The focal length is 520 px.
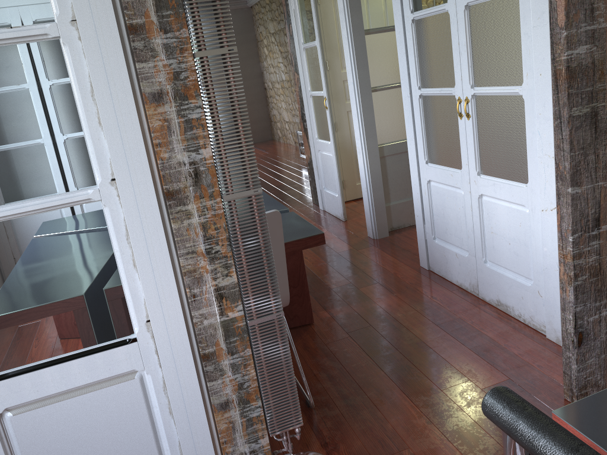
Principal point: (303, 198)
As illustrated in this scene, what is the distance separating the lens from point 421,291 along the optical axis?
3.18 metres

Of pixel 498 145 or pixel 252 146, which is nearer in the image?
pixel 252 146

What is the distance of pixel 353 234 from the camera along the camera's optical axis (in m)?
4.42

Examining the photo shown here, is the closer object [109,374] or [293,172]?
[109,374]

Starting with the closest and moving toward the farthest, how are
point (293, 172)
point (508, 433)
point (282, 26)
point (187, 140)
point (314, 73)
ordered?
point (508, 433)
point (187, 140)
point (314, 73)
point (293, 172)
point (282, 26)

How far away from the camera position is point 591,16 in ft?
5.58

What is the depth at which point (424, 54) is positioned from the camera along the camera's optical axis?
9.81ft

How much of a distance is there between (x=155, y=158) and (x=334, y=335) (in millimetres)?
1716

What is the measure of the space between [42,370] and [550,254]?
2045 mm

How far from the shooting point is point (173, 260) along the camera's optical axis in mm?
1524

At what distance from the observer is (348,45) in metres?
3.87

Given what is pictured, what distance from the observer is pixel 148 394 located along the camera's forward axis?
5.22 feet

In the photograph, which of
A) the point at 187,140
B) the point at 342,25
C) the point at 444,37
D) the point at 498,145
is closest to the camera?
the point at 187,140

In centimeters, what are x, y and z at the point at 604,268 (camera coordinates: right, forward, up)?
(111, 192, -26)

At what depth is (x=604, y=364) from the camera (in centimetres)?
202

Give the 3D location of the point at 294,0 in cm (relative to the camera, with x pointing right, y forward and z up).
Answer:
(-8, 476, 180)

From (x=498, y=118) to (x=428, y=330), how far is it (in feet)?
3.70

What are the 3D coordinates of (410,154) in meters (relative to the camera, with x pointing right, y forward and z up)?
(0.68, 3.34, 0.28)

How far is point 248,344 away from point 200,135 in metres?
0.66

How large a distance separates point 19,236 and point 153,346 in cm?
48

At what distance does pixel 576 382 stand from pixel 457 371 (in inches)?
20.0

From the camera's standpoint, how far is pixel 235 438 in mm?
1666

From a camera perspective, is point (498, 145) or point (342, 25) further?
point (342, 25)
